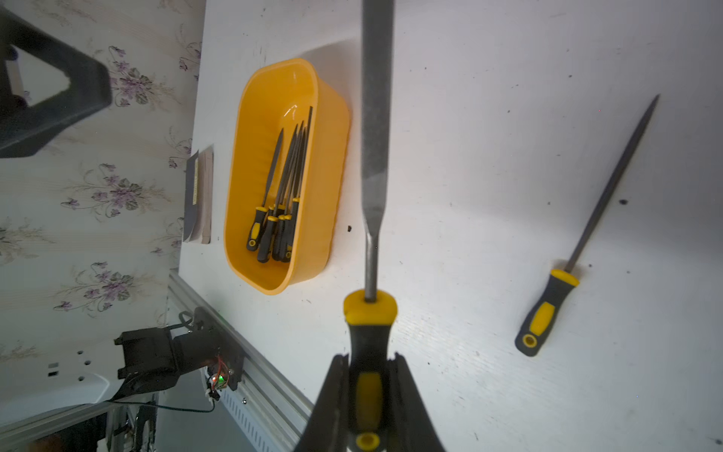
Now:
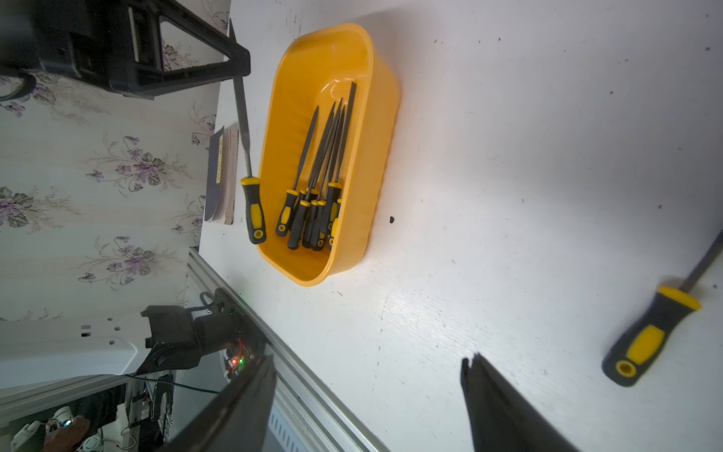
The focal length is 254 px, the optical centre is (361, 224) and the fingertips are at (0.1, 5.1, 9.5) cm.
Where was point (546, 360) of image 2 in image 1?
[477, 343]
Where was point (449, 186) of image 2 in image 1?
[394, 195]
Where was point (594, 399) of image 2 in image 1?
[515, 371]
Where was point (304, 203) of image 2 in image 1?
[272, 218]
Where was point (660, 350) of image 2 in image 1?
[553, 322]
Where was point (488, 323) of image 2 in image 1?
[431, 315]
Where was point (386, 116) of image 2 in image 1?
[338, 137]
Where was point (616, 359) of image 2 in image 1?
[523, 333]
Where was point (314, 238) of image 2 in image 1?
[283, 251]
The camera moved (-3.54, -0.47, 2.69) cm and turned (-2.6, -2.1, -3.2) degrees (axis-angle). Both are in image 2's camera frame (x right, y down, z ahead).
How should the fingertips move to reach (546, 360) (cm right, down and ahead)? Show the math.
Same point in image 1: (477, 343)
Lens distortion: small
With the camera's turn undone = (477, 343) rotated by (2.6, 2.1, 3.2) degrees = (479, 338)
Disparity in x = 479 - 546 = -67 px
Pixels from centre = 479 - 361 = 118 px
Depth = (focal length · move right - pixels from centre · move ahead) / disparity = (254 · (-3.54) - 118 · 2.69) / (-67) = (-899.16 - 317.42) / (-67) = -1216.58 / (-67) = 18.2 cm
Right of the camera ≈ 13.3 cm
Down from the camera ≈ 9.1 cm
From the fingertips = (right, down, depth) - fingertips = (13.3, 9.1, 18.2) - (0.1, 5.1, 9.5) = (13.2, 4.0, 8.7) cm
Between the fingers? no
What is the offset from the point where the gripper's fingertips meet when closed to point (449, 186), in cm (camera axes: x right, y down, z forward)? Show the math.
Same point in image 1: (394, 195)
Lens distortion: small
With the camera's turn undone = (394, 195) rotated by (2.6, 2.1, 3.2) degrees = (406, 185)
Disparity in x = 406 - 449 = -43 px
Pixels from centre = 406 - 361 = 45 px
Depth = (focal length · move right - pixels from centre · move ahead) / disparity = (254 · (-3.54) - 45 · 2.69) / (-43) = (-899.16 - 121.05) / (-43) = -1020.21 / (-43) = 23.7 cm
Right of the camera ≈ 8.1 cm
Down from the camera ≈ -3.3 cm
From the fingertips = (right, down, depth) - fingertips = (8.1, -3.3, 23.7) - (0.1, 5.1, 9.5) = (8.0, -8.4, 14.2) cm
Between the fingers? no
